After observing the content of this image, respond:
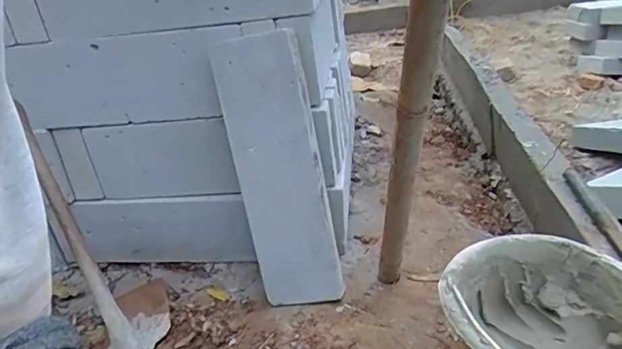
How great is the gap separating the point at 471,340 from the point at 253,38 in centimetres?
74.2

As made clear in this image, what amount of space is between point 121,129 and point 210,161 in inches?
10.17

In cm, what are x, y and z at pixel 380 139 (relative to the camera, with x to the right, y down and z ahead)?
(29.6, -14.7, 202.8)

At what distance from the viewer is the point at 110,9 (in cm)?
110.5

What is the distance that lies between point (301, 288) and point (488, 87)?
3.653 ft

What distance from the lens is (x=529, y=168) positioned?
1311 mm

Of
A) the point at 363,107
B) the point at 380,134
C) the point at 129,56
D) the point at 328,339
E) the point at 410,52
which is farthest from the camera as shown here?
the point at 363,107

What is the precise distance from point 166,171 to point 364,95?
4.892 ft

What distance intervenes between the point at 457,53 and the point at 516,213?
4.230 ft

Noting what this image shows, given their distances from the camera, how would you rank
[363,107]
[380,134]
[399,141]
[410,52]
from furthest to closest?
[363,107], [380,134], [399,141], [410,52]

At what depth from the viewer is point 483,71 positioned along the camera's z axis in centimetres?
197.1

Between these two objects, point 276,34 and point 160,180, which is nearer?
point 276,34

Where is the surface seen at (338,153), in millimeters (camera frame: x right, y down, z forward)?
(72, -56, 1264)

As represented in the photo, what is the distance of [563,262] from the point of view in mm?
799

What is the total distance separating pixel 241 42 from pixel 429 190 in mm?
812

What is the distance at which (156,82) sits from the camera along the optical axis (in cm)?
114.4

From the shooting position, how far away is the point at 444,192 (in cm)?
156.4

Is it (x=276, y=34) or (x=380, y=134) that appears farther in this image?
(x=380, y=134)

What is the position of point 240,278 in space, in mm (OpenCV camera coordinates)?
(-186, 275, 1266)

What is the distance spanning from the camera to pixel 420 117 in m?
0.711

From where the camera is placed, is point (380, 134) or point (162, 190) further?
point (380, 134)

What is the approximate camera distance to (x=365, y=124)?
218.1 centimetres

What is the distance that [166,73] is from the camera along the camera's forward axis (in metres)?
1.126
